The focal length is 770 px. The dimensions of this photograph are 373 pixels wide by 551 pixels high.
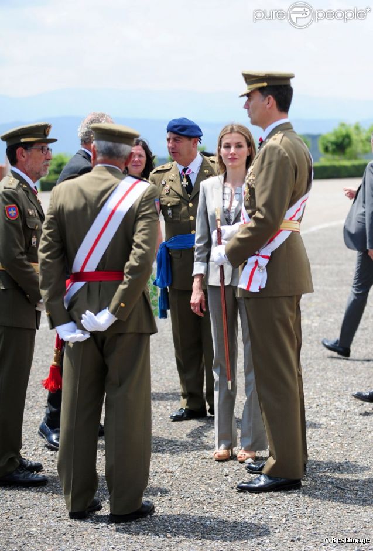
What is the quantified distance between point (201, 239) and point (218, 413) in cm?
115

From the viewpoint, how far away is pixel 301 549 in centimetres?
362

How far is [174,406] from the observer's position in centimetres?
627

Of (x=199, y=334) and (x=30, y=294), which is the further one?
(x=199, y=334)

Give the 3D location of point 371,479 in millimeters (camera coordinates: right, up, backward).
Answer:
(1090, -1200, -4562)

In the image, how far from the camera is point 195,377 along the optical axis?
235 inches

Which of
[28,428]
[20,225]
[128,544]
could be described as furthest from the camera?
[28,428]

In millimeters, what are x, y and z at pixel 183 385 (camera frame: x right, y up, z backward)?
(-23, -851, -5988)

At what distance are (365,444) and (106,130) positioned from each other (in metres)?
2.80

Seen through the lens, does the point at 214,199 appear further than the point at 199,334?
No

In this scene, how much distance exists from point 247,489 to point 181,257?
2021mm

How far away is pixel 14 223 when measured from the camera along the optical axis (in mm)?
4398

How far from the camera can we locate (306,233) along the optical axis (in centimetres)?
1977

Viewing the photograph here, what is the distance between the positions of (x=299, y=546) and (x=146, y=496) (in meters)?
1.06

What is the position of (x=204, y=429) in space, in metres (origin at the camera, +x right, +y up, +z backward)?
(0.13, -1.12, -5.66)

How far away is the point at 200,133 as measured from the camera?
5785mm

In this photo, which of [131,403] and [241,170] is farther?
[241,170]

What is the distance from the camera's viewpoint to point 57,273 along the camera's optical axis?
3.91 metres

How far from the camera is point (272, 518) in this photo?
4.01 m

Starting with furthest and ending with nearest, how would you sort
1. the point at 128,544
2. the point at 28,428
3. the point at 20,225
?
the point at 28,428 → the point at 20,225 → the point at 128,544

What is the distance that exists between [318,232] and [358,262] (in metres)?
12.7

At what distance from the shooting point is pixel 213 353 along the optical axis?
5910 millimetres

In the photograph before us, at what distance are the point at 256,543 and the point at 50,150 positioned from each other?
2.55 metres
